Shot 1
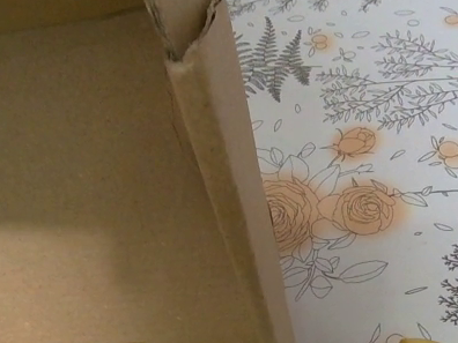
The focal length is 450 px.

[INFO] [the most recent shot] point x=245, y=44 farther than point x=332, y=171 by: 7 centimeters.
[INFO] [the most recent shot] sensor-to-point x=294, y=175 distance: 22 centimeters.
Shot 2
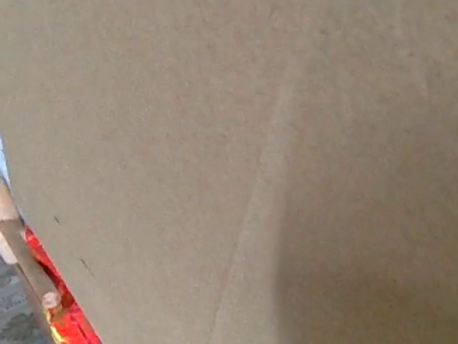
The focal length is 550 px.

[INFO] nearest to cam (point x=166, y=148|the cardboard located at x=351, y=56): The cardboard located at x=351, y=56.
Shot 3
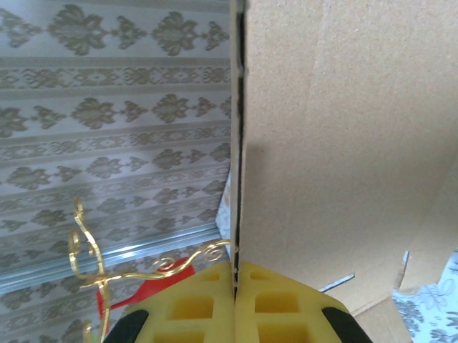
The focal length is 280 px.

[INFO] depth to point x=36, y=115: 44 centimeters.
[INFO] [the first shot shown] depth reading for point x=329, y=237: 20 centimeters.
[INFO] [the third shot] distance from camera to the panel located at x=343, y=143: 11 centimeters.
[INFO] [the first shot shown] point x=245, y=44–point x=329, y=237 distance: 15 centimeters.
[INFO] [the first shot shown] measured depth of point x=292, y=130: 24 centimeters.
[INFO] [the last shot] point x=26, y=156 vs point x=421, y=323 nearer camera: Point x=421, y=323.
